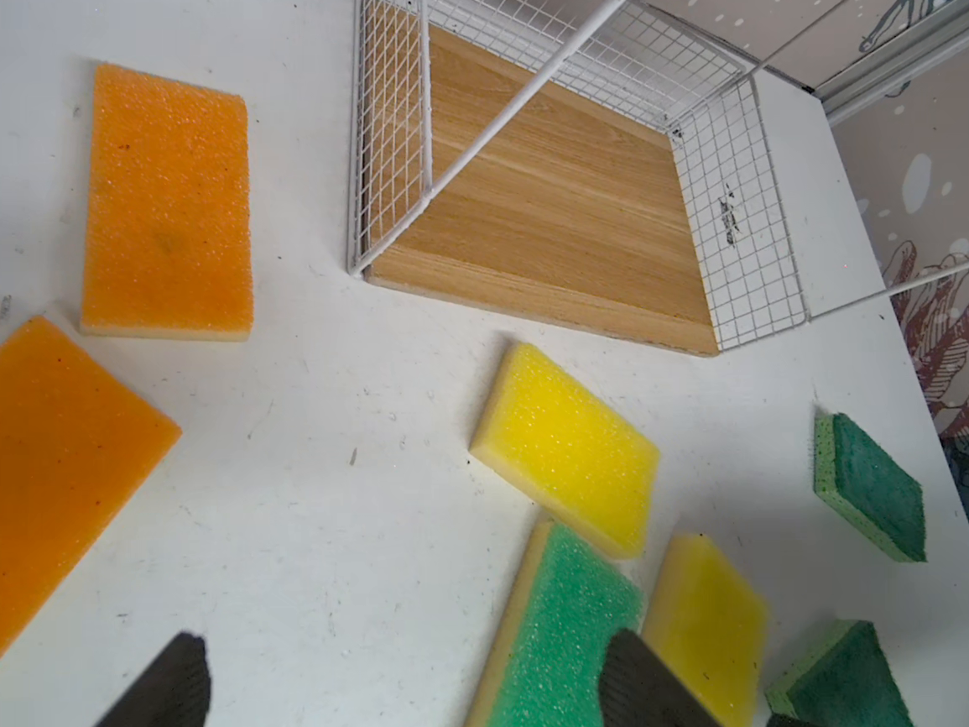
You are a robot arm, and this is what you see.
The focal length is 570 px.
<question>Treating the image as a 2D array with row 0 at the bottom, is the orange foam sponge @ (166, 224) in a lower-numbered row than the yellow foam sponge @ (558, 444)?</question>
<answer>No</answer>
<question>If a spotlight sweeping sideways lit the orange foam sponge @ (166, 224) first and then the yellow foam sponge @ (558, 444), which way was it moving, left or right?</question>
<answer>Right</answer>
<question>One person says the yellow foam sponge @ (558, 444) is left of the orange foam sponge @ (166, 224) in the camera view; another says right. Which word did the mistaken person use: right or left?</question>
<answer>Left</answer>
